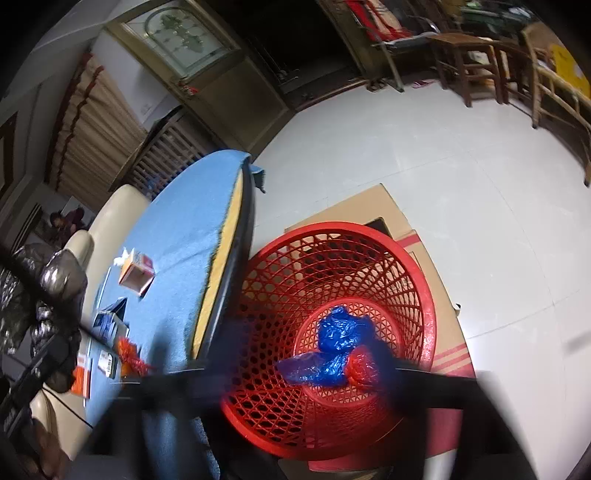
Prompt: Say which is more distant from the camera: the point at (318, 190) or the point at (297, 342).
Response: point at (318, 190)

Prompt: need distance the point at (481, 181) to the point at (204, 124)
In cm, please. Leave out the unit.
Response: 191.5

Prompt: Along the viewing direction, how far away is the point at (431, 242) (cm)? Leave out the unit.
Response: 75.2

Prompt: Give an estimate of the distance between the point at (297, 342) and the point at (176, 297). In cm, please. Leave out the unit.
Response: 19.2

